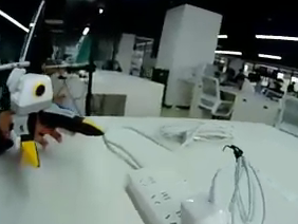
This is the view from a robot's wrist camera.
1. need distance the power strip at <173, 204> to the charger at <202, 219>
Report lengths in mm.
103
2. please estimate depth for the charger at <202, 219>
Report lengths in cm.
16.9
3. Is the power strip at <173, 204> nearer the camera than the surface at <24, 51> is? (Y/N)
Y.
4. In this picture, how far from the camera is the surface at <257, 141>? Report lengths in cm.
69.7
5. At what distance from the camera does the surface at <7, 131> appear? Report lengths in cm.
37.0
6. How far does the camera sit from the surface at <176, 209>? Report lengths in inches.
10.0
